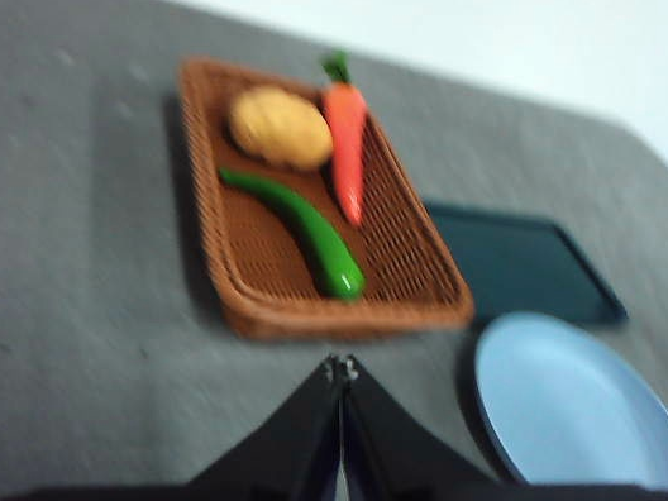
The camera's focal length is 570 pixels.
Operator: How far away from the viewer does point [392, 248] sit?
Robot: The depth is 47 cm.
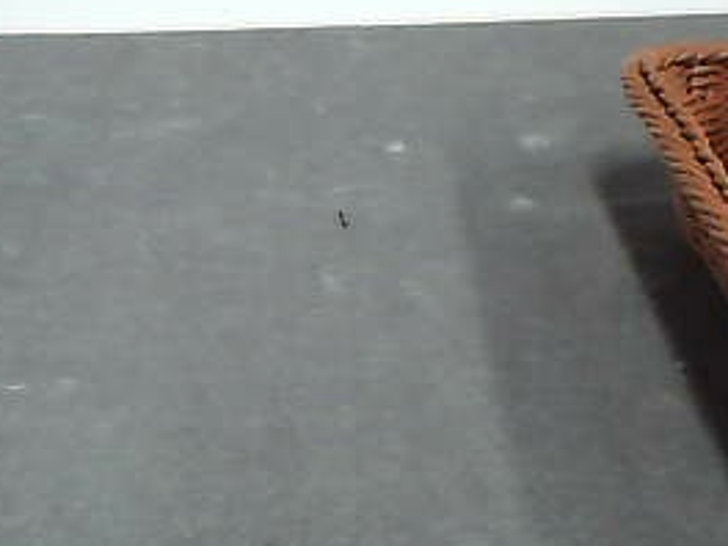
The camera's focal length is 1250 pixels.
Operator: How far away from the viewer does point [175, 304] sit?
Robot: The depth is 45 cm.
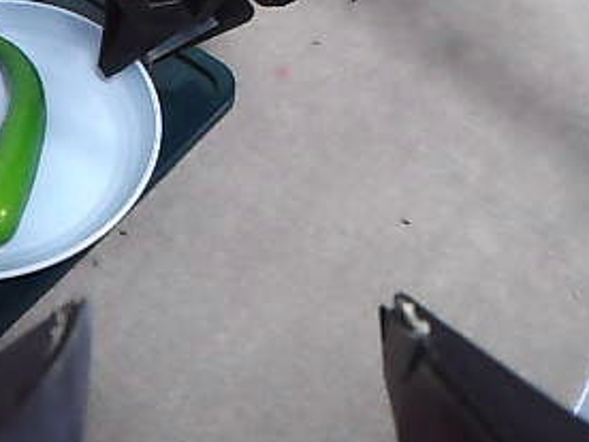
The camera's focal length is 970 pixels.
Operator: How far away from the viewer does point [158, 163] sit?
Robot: The depth is 58 cm.
